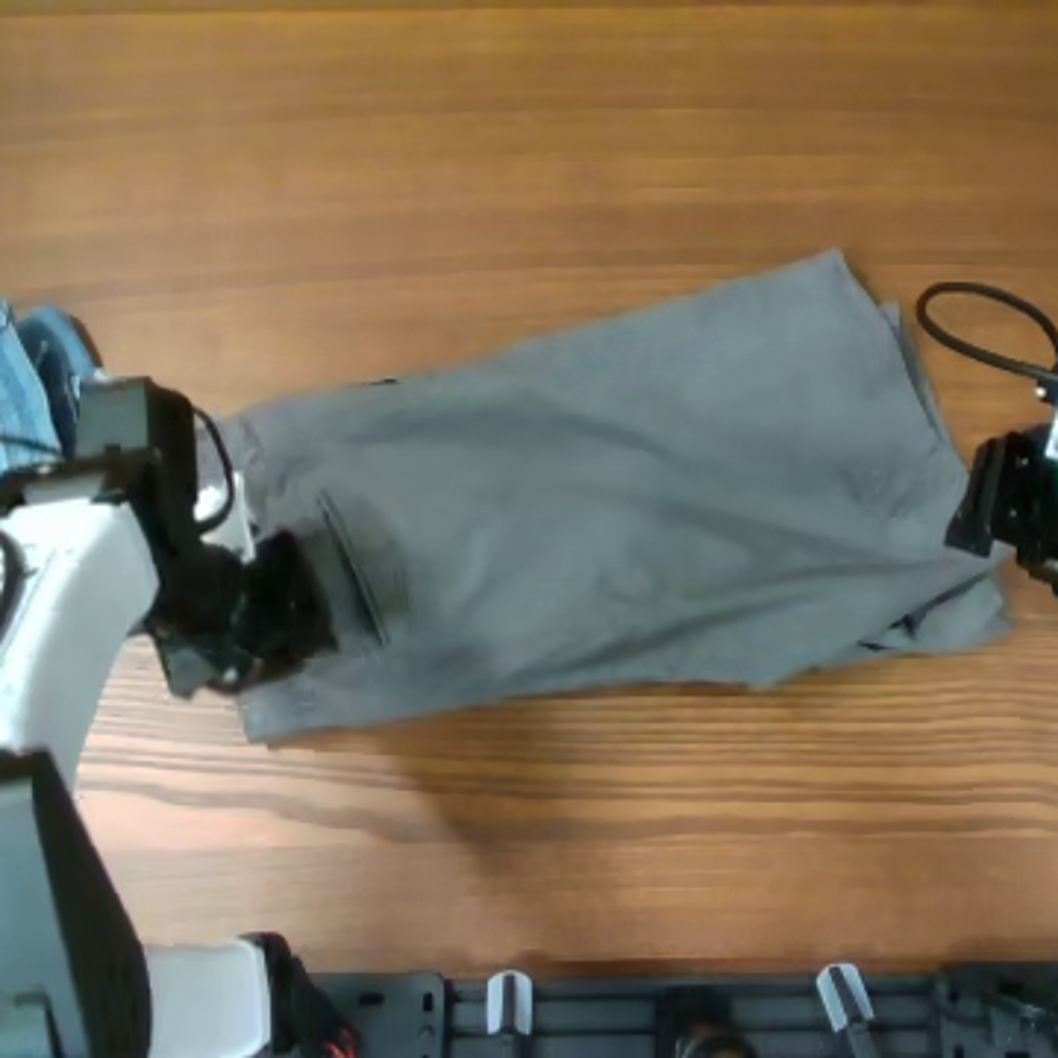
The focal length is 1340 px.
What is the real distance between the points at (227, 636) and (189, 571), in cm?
6.0
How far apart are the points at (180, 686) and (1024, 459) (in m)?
0.500
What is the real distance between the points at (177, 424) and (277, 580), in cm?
10.9
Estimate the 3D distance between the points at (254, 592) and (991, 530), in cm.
41.3
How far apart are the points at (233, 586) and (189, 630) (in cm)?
3.3
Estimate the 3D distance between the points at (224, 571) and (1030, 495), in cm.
44.6
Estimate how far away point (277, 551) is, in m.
0.789
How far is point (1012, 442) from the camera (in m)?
0.755
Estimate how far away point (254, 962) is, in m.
0.675
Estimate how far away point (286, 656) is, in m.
0.787
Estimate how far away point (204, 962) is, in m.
0.625
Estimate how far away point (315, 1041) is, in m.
0.723
